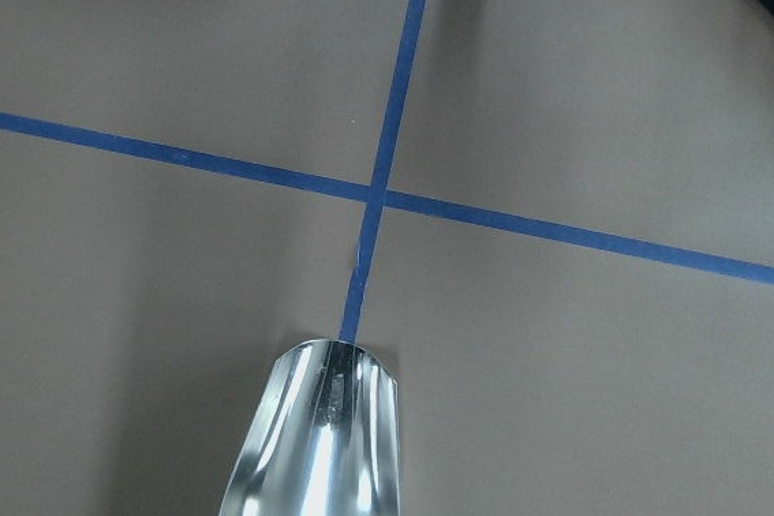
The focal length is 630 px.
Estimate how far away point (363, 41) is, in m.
0.382
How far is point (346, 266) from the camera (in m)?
0.379
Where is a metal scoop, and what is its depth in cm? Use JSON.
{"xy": [311, 468], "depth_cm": 35.1}
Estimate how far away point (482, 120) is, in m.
0.380
